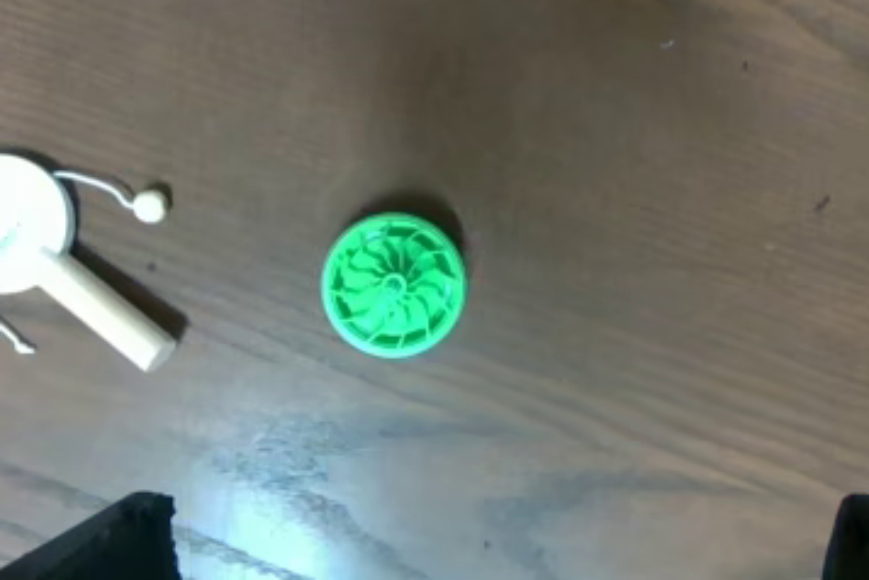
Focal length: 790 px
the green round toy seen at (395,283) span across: 0.051 m.
